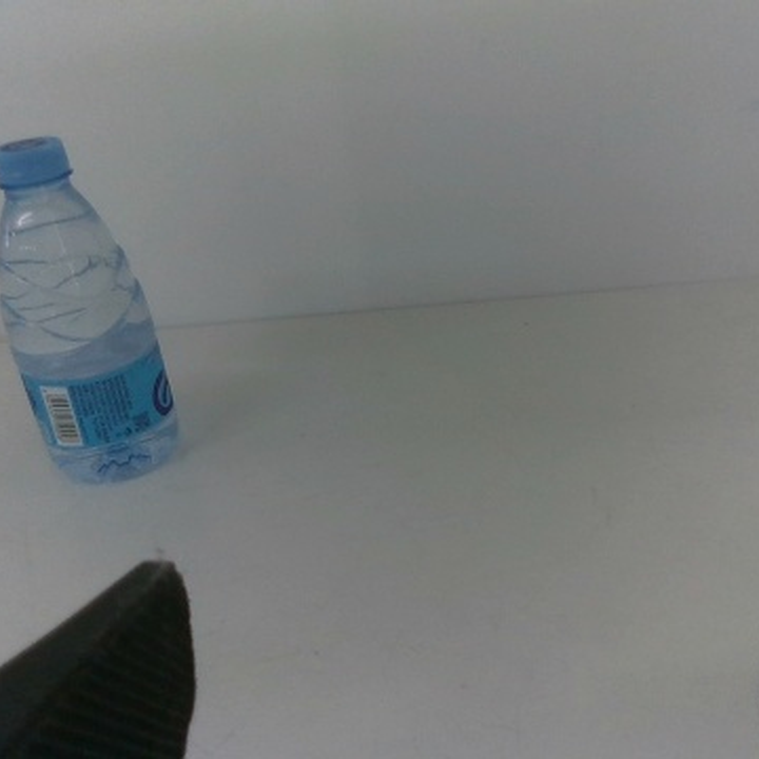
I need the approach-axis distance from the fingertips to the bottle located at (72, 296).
Around 32.3 centimeters forward.
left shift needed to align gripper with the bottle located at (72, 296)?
Yes
